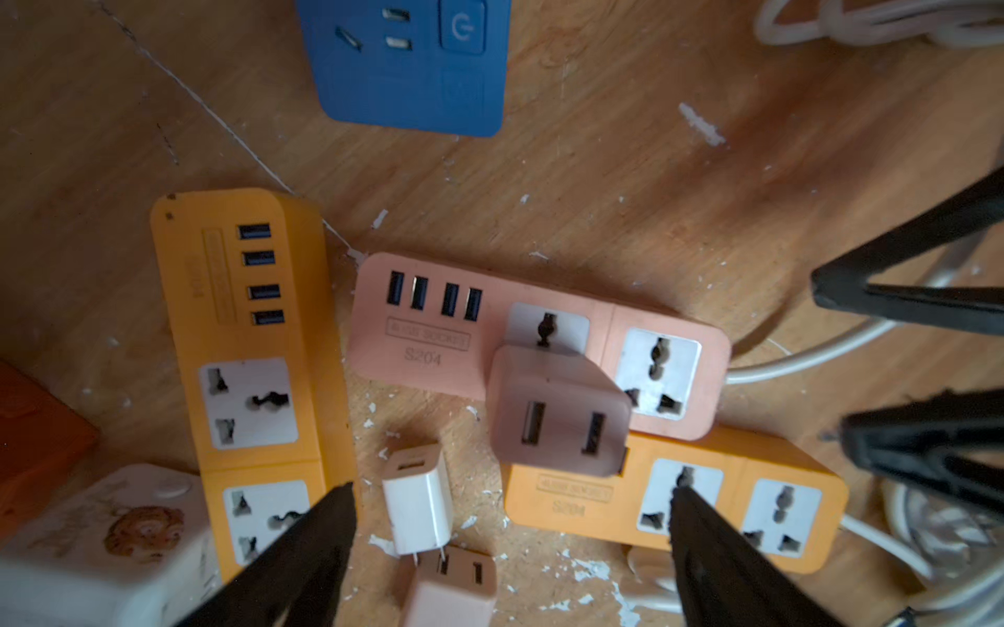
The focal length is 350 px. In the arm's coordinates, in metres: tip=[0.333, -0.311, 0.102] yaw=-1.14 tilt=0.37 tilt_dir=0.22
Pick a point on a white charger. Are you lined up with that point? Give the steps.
White charger: pixel (417, 504)
Spot straight below the gripper: (494, 392)
Offset right in the picture ≈ -0.036 m
Offset up in the picture ≈ -0.040 m
Picture right, in the arm's axes = (cos(yaw), sin(yaw)) = (cos(-1.14), sin(-1.14)) = (0.418, -0.909)
Picture up, in the arm's axes = (-sin(yaw), cos(yaw)) = (0.909, 0.418)
Move = offset right · picture right + offset up · picture up = -0.036 · (0.418, -0.909) + (-0.040) · (0.909, 0.418) = (-0.051, 0.016) m
Target = tip + move = (0.333, -0.311) + (-0.051, 0.016) = (0.282, -0.295) m
Length of the move = √((-0.051)² + 0.016²) = 0.053 m
Lined up (within 0.02 m)? 0.053 ≥ 0.02, so no
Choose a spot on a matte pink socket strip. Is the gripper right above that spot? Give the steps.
Matte pink socket strip: pixel (435, 325)
Spot straight below the gripper: (494, 392)
Offset right in the picture ≈ -0.025 m
Offset up in the picture ≈ 0.037 m
Picture right, in the arm's axes = (cos(yaw), sin(yaw)) = (cos(-1.14), sin(-1.14)) = (0.418, -0.909)
Picture up, in the arm's axes = (-sin(yaw), cos(yaw)) = (0.909, 0.418)
Move = offset right · picture right + offset up · picture up = -0.025 · (0.418, -0.909) + 0.037 · (0.909, 0.418) = (0.023, 0.038) m
Target = tip + move = (0.333, -0.311) + (0.023, 0.038) = (0.356, -0.273) m
Length of the move = √(0.023² + 0.038²) = 0.044 m
Lined up (within 0.02 m)? 0.044 ≥ 0.02, so no
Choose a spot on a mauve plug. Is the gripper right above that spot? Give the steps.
Mauve plug: pixel (559, 412)
Spot straight below the gripper: (494, 392)
Offset right in the picture ≈ 0.015 m
Offset up in the picture ≈ 0.021 m, after correcting for the viewing angle (in raw pixels, the point is below the landing spot)
Picture right, in the arm's axes = (cos(yaw), sin(yaw)) = (cos(-1.14), sin(-1.14)) = (0.418, -0.909)
Picture up, in the arm's axes = (-sin(yaw), cos(yaw)) = (0.909, 0.418)
Move = offset right · picture right + offset up · picture up = 0.015 · (0.418, -0.909) + 0.021 · (0.909, 0.418) = (0.025, -0.005) m
Target = tip + move = (0.333, -0.311) + (0.025, -0.005) = (0.358, -0.316) m
Length of the move = √(0.025² + (-0.005)²) = 0.025 m
Lined up (within 0.02 m)? 0.025 ≥ 0.02, so no
